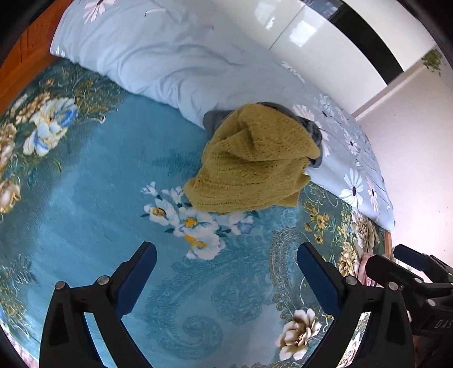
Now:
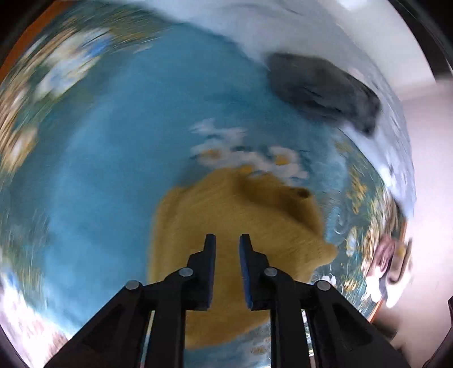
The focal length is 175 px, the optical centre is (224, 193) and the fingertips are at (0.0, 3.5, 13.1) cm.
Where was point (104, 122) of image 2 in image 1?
[72, 187]
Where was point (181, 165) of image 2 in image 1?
[132, 222]
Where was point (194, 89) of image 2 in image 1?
[142, 157]
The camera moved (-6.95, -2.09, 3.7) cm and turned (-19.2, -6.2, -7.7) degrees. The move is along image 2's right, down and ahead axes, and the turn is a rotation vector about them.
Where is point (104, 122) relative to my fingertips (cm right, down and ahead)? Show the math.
Same point in image 1: (72, 187)
Lens distortion: too large to triangulate
Depth ≈ 21.8 cm
Right of the camera ≈ -19.6 cm
Down from the camera ≈ -11.6 cm
Offset = (right, down, depth) − fingertips = (-19.6, -11.6, 21.8) − (0.0, 3.5, 13.1) = (-19.6, -15.1, 8.7) cm
Would the fingertips close on that exact spot? no
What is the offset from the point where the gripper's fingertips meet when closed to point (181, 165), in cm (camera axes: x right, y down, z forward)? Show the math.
Same point in image 1: (132, 222)
Lens distortion: too large to triangulate
Depth ≈ 26.2 cm
Right of the camera ≈ -6.6 cm
Down from the camera ≈ -4.4 cm
Offset = (right, down, depth) − fingertips = (-6.6, -4.4, 26.2) − (0.0, 3.5, 13.1) = (-6.6, -7.9, 13.1) cm
Would the fingertips close on that exact spot? no
